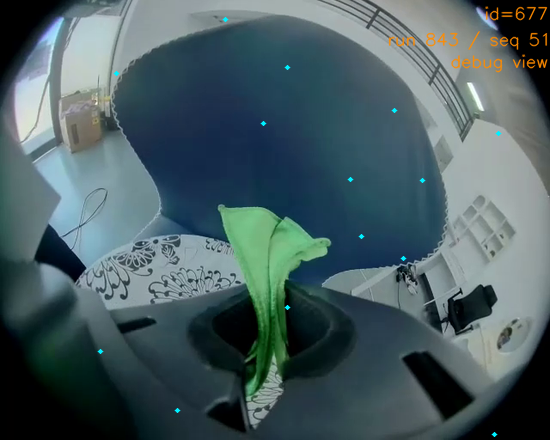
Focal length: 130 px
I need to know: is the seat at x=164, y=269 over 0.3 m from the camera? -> no
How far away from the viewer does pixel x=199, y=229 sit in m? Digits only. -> 0.205
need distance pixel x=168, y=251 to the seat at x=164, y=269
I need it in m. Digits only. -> 0.029
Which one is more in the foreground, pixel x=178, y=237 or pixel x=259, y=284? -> pixel x=259, y=284
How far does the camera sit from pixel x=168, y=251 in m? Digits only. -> 0.162
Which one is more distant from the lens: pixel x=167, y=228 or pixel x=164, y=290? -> pixel x=167, y=228
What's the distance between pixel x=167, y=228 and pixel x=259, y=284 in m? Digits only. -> 0.208
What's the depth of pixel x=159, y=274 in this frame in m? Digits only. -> 0.136
